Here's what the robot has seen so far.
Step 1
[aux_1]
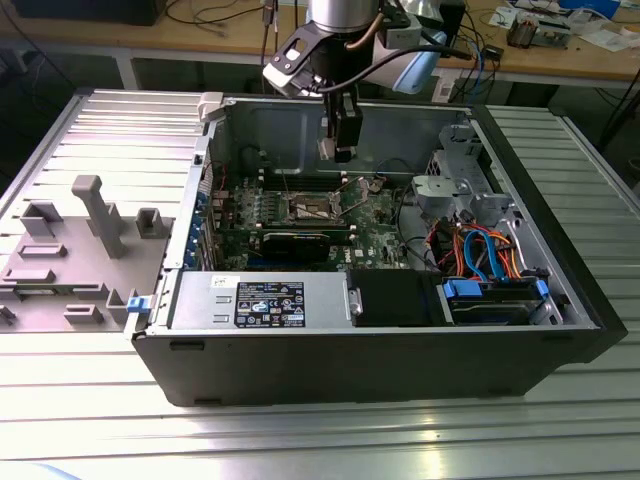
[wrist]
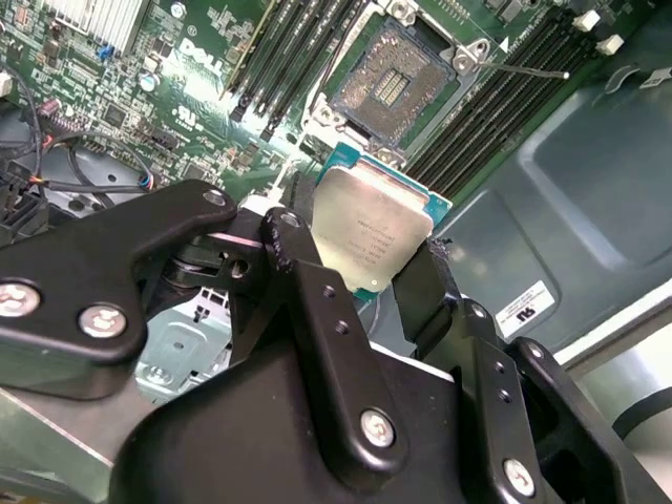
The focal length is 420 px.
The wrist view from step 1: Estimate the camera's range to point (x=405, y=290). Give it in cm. About 14.8 cm
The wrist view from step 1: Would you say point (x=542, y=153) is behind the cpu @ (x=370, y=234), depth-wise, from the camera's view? Yep
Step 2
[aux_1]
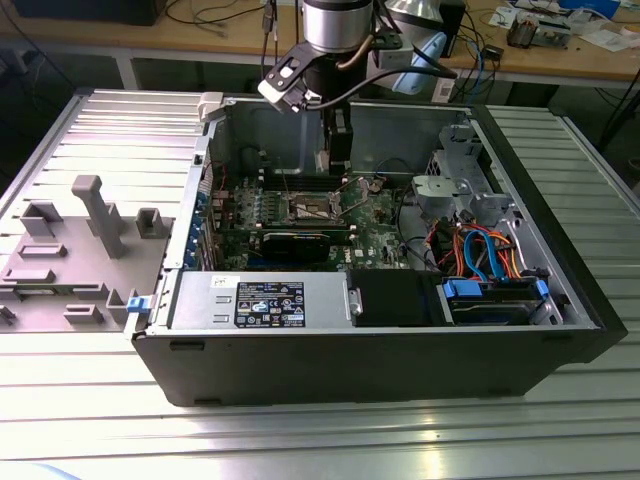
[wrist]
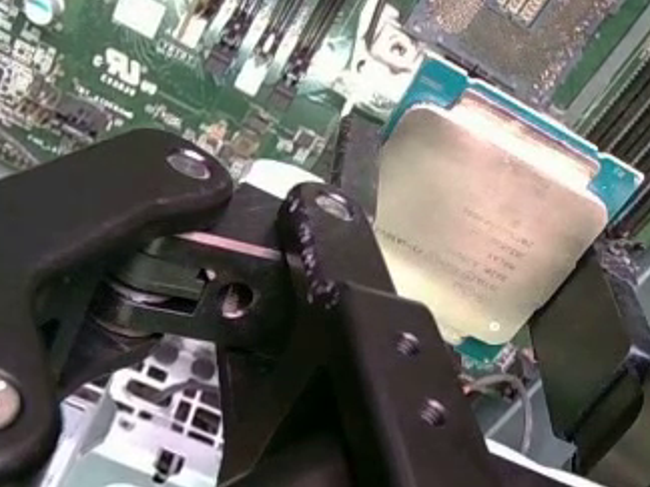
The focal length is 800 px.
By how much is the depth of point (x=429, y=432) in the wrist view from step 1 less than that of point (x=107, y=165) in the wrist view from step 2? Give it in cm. 2.2 cm
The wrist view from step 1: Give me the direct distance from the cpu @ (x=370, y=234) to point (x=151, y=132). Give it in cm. About 19.1 cm
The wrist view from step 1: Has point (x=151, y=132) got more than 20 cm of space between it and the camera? Yep
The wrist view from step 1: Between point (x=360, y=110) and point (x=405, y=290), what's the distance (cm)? About 14.4 cm
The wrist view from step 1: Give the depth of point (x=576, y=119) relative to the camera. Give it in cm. About 24.2 cm
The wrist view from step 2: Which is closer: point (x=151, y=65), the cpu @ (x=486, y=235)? The cpu @ (x=486, y=235)
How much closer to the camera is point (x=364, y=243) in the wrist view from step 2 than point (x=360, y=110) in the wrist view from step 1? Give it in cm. 14.7 cm
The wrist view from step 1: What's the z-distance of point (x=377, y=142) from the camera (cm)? About 26.4 cm
